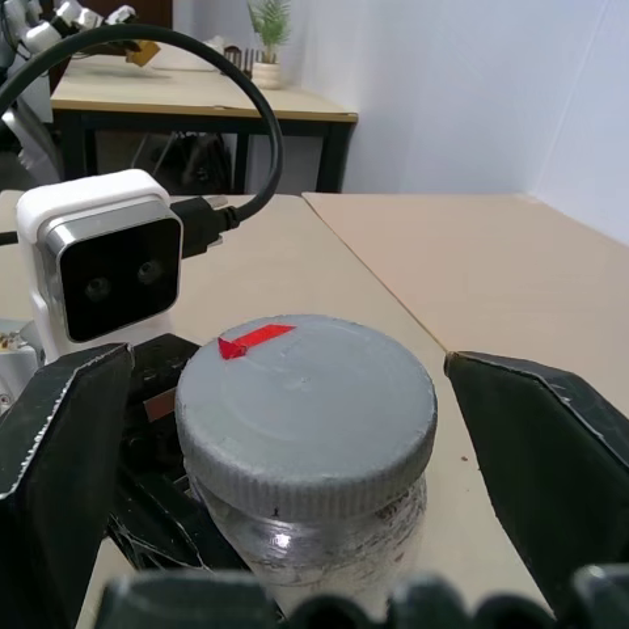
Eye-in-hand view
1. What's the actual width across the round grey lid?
4.7 cm
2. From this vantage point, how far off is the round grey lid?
8.9 cm
